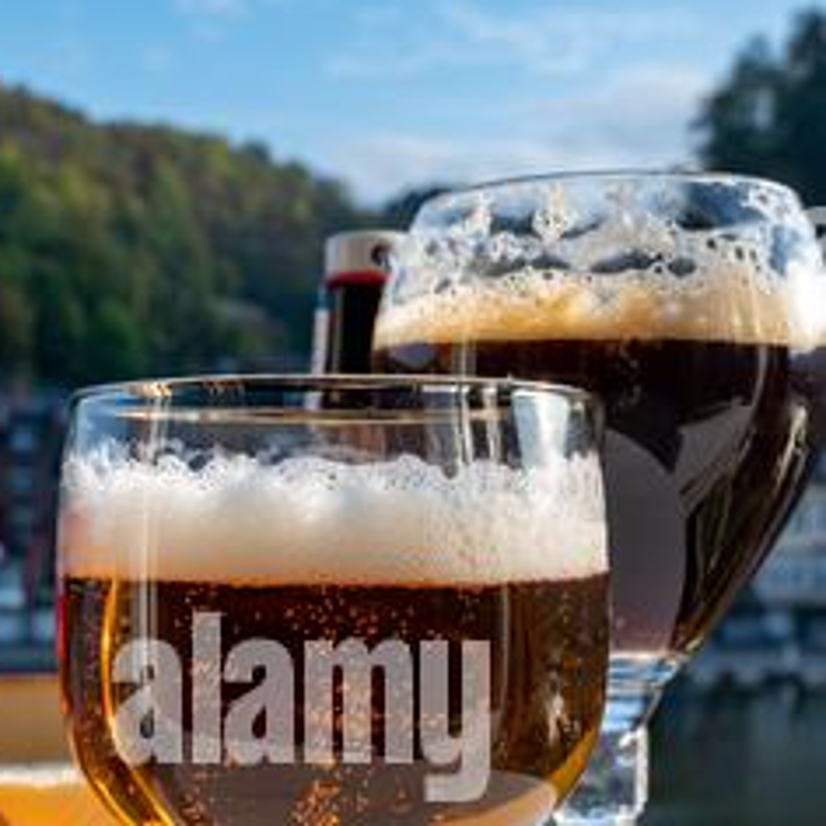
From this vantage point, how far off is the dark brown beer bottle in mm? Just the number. 759
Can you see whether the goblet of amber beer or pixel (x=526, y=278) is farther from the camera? pixel (x=526, y=278)
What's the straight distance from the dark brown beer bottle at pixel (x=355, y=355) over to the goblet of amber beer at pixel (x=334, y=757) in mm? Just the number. 289
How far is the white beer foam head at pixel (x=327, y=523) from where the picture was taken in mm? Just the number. 489
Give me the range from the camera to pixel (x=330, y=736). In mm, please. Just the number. 489
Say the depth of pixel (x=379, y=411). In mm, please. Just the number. 487
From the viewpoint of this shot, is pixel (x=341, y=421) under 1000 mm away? yes
